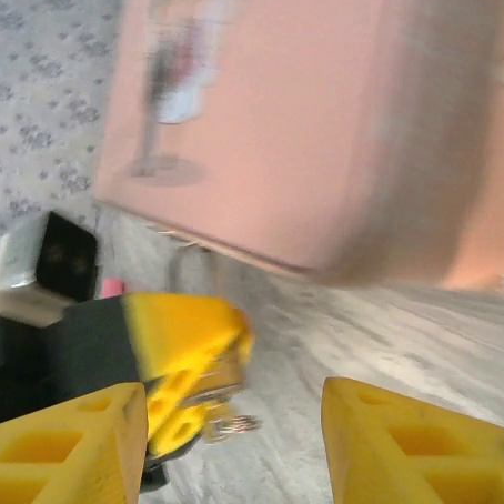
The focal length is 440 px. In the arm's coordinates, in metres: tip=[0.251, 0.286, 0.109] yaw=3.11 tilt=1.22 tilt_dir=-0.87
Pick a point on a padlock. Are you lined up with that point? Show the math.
Padlock: at (227, 376)
Going straight down, the gripper lands at: (498, 390)
Gap right in the picture: about -0.068 m
Gap up in the picture: about 0.007 m
Picture right, in the arm's axes = (cos(yaw), sin(yaw)) = (cos(3.11), sin(3.11)) = (-1.000, 0.032)
Picture up, in the arm's axes = (-sin(yaw), cos(yaw)) = (-0.032, -1.000)
Move = gap right * picture right + gap up * picture up = -0.068 * (-1.000, 0.032) + 0.007 * (-0.032, -1.000) = (0.068, -0.009) m
New position = tip + move = (0.251, 0.286) + (0.068, -0.009) = (0.319, 0.277) m
Distance to move = sqrt(0.068^2 + (-0.009)^2) = 0.069 m
Lined up (within 0.02 m)? 0.069 >= 0.02, so no
